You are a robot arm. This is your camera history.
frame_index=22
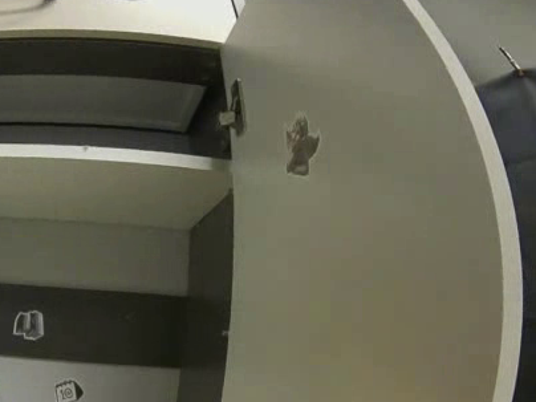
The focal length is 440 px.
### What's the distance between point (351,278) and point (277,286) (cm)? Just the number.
8.4

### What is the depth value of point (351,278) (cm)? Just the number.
21.1

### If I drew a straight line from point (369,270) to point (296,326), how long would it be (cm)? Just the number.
7.7

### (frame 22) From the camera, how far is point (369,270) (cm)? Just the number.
19.8

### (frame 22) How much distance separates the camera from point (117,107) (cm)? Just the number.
55.9

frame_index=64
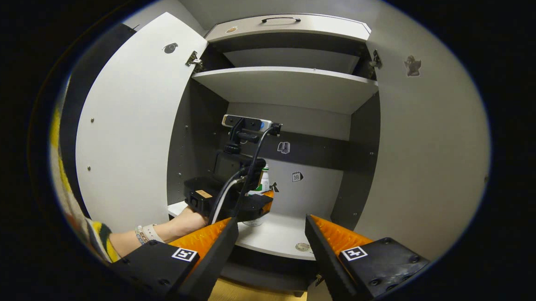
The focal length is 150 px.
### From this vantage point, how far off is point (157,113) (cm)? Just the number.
26.9

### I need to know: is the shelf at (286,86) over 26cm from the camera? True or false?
true

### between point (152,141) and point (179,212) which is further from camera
point (179,212)

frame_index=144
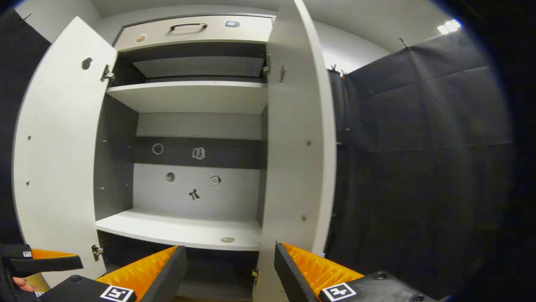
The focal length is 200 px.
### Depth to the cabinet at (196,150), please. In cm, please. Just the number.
65.3

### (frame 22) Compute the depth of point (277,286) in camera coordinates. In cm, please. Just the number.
28.3

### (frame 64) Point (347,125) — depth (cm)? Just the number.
45.7

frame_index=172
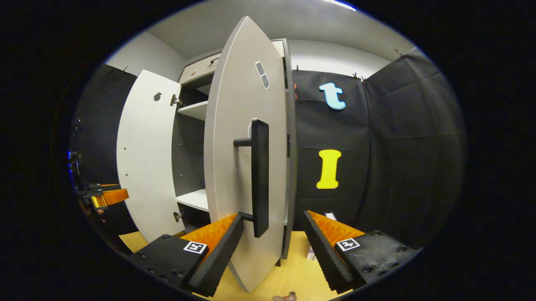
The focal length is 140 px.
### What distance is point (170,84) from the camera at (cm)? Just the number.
39.2

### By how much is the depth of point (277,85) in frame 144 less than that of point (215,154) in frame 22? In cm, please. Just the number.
9.8

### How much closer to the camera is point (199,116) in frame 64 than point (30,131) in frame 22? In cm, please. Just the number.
14.3

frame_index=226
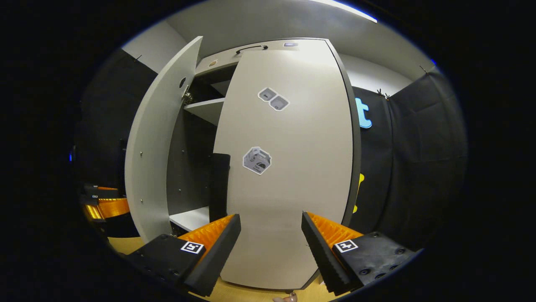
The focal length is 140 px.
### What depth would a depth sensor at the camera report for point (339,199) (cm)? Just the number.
16.0

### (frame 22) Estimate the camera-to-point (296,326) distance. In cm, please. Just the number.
24.9

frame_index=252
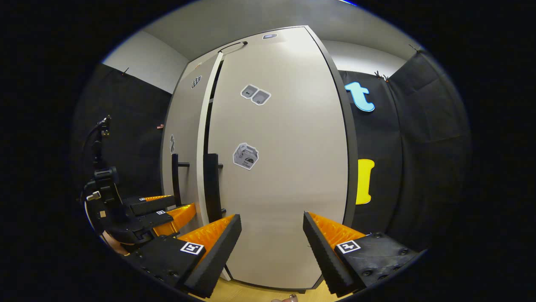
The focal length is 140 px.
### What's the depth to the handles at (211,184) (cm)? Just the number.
18.8

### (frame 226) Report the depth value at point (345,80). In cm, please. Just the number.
18.9

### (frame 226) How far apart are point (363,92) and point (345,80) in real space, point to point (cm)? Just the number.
82.1

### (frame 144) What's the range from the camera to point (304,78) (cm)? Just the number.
23.9

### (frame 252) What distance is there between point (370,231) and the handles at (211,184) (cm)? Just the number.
87.1

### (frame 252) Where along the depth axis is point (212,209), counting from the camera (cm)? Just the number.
18.4

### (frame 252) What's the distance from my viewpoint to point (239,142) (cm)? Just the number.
21.3

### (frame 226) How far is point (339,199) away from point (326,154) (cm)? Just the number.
7.5

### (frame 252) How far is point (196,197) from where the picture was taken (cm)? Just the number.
19.2

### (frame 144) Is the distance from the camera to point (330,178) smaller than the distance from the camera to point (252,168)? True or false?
true

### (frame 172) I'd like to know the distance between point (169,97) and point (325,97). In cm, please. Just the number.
91.6

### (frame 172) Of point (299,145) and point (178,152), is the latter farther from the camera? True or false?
false

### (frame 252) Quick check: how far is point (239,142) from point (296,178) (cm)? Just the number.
11.0

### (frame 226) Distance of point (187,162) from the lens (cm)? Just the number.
42.9

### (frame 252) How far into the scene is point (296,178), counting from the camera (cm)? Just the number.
17.8

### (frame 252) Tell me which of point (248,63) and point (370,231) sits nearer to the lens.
point (248,63)

